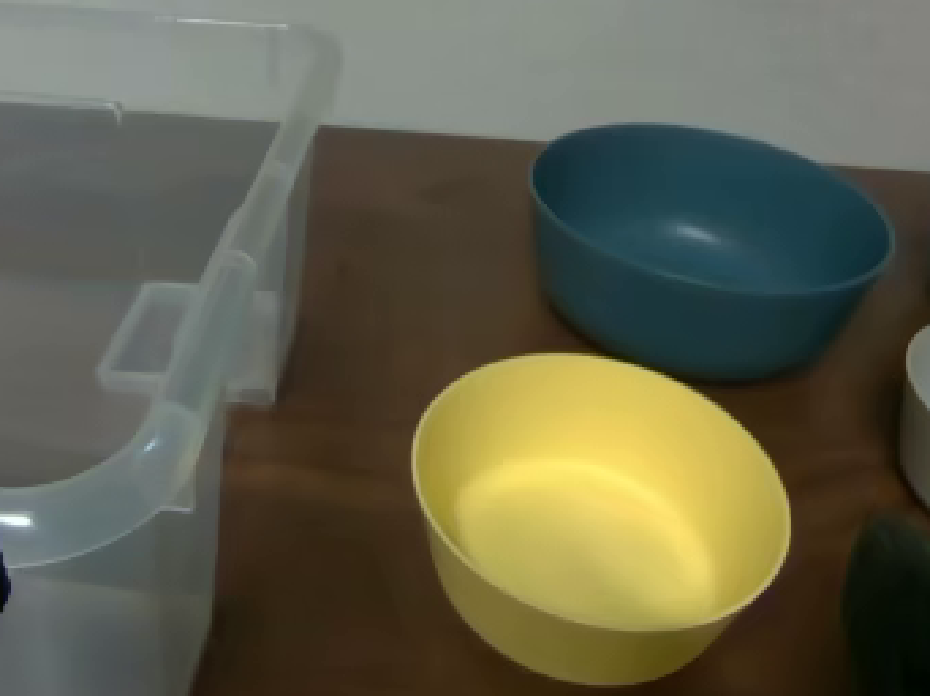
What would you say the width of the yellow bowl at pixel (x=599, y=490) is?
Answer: Just about 12 centimetres.
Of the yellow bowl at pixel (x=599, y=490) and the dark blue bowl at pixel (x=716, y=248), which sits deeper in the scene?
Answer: It would be the dark blue bowl.
